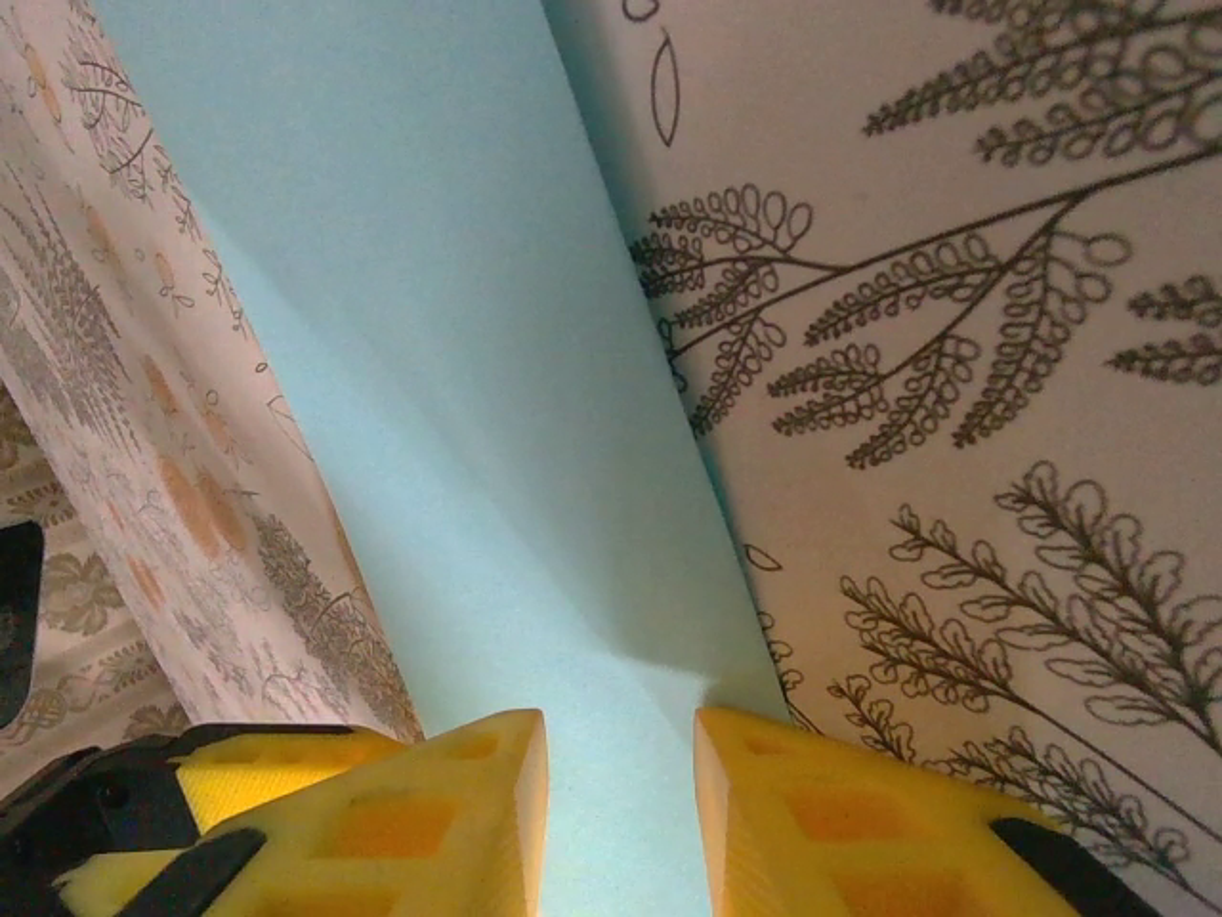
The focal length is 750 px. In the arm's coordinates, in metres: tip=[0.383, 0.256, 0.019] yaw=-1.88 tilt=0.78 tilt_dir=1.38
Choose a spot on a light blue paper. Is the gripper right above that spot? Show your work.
Light blue paper: at (384, 157)
Spot straight below the gripper: (660, 711)
Gap right in the picture ≈ -0.041 m
Gap up in the picture ≈ 0.066 m
Picture right, in the arm's axes = (cos(yaw), sin(yaw)) = (cos(-1.88), sin(-1.88)) = (-0.304, -0.953)
Picture up, in the arm's axes = (-sin(yaw), cos(yaw)) = (0.953, -0.304)
Move = gap right × picture right + gap up × picture up = -0.041 × (-0.304, -0.953) + 0.066 × (0.953, -0.304) = (0.075, 0.019) m
Goal = tip + move = (0.383, 0.256) + (0.075, 0.019) = (0.458, 0.275) m
Length of the move = √(0.075² + 0.019²) = 0.077 m
Lined up (within 0.02 m)? 0.077 ≥ 0.02, so no
